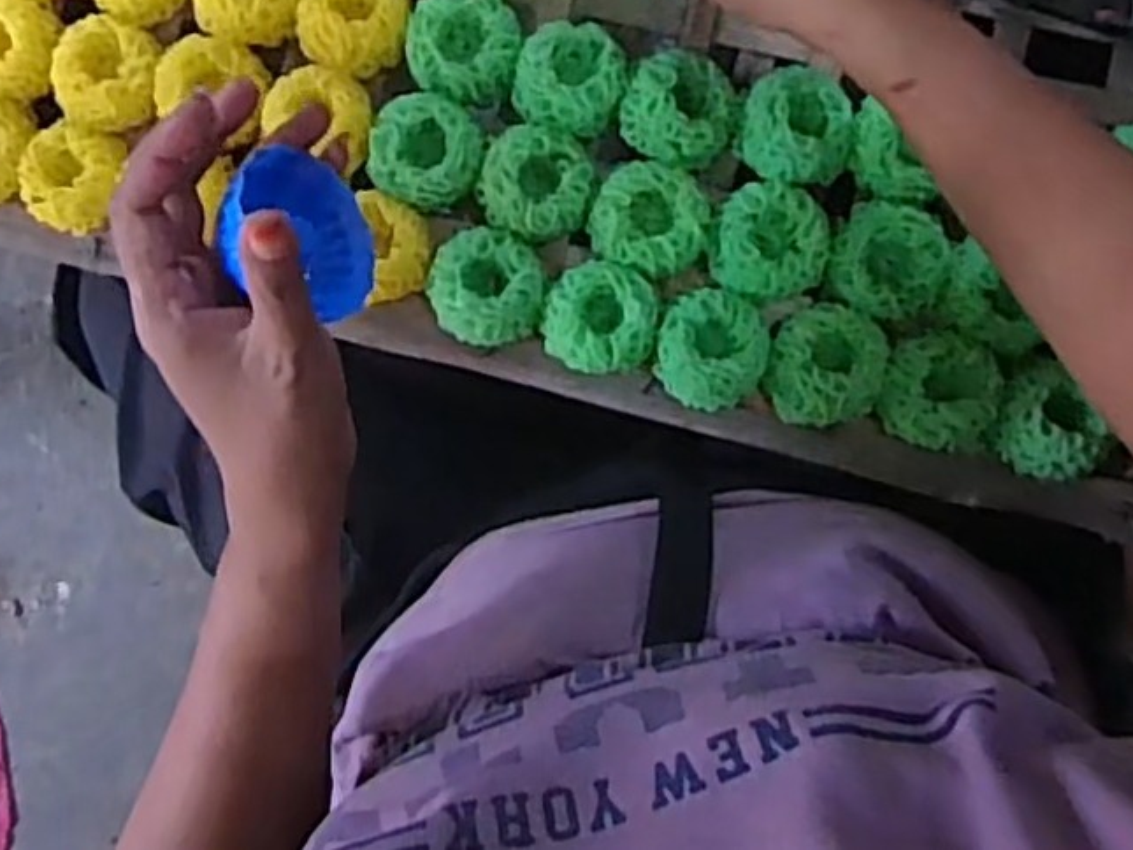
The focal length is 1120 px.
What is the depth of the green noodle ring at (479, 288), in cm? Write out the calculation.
Endpoints: (424, 287), (548, 287)
Real size ≈ 5.5 cm
Size in the image = 548 - 424 = 124 px
Distance from the camera = focal length * real size / size in the image = 1120 * 5.5 / 124 = 49.7 cm
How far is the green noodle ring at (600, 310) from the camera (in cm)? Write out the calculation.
Endpoints: (541, 318), (659, 318)
Real size ≈ 5.3 cm
Size in the image = 659 - 541 = 118 px
Distance from the camera = focal length * real size / size in the image = 1120 * 5.3 / 118 = 50.3 cm
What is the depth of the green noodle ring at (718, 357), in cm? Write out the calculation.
Endpoints: (710, 287), (710, 412)
Real size ≈ 5.5 cm
Size in the image = 412 - 287 = 125 px
Distance from the camera = focal length * real size / size in the image = 1120 * 5.5 / 125 = 49.3 cm
